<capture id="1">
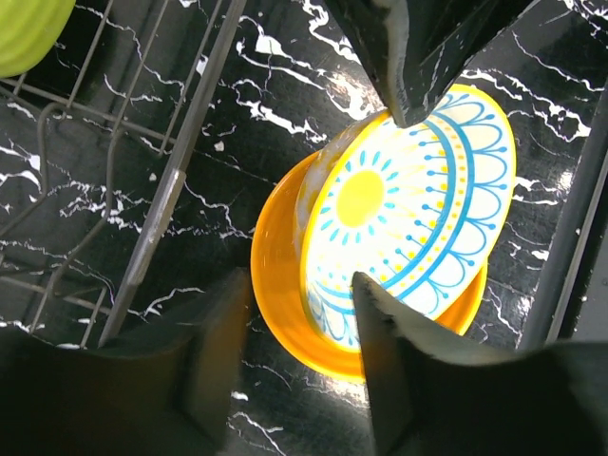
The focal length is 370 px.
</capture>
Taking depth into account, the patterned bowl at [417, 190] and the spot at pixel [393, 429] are 139 millimetres apart.
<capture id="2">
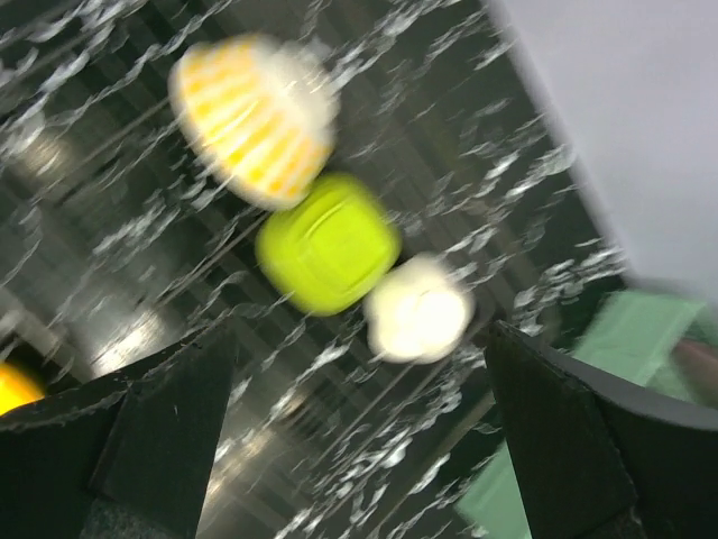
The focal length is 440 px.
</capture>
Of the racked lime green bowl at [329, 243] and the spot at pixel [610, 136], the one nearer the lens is the racked lime green bowl at [329, 243].
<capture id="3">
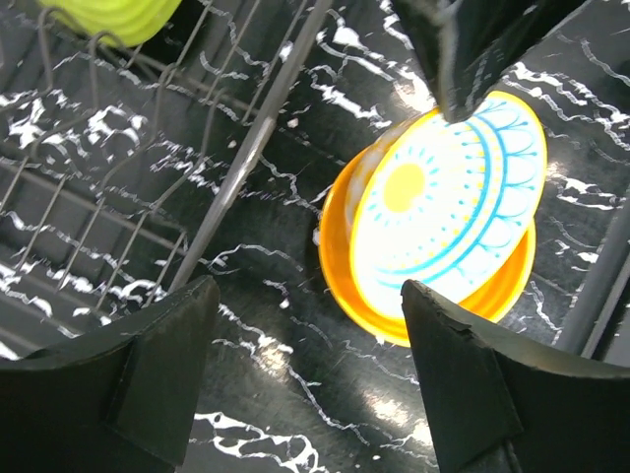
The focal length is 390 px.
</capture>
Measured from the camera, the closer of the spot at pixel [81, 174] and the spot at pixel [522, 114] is the spot at pixel [522, 114].
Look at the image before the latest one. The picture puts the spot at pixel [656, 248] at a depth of 489 millimetres.
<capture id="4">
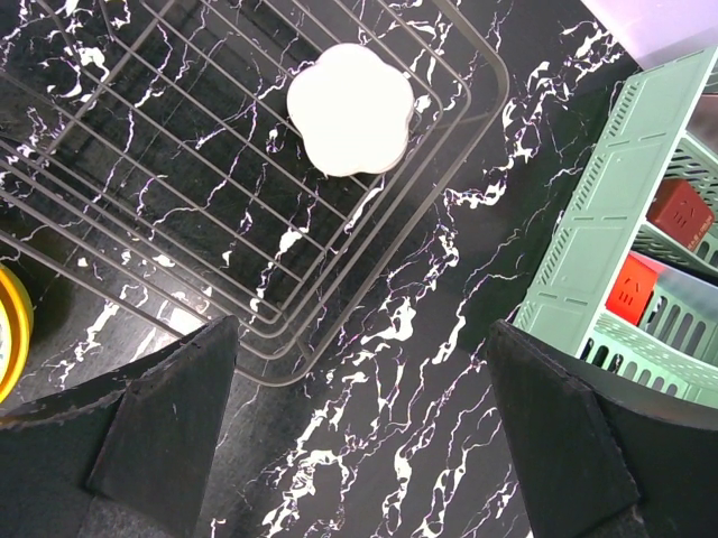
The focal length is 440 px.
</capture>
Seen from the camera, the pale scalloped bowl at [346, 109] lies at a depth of 305 millimetres.
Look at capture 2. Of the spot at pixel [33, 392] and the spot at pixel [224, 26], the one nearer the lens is the spot at pixel [33, 392].
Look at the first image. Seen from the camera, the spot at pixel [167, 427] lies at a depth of 65 millimetres.
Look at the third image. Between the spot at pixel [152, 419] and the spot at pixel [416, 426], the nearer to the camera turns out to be the spot at pixel [152, 419].
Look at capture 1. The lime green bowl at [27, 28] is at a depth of 207 millimetres.
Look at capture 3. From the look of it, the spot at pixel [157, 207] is 285 millimetres from the camera.
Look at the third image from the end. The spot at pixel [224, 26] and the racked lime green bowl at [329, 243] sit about 196 millimetres from each other.
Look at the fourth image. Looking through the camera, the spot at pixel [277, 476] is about 382 millimetres away.
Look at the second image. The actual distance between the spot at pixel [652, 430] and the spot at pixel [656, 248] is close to 515 millimetres.
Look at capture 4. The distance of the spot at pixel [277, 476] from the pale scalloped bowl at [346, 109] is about 308 millimetres.
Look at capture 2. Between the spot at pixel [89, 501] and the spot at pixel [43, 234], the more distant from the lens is the spot at pixel [43, 234].
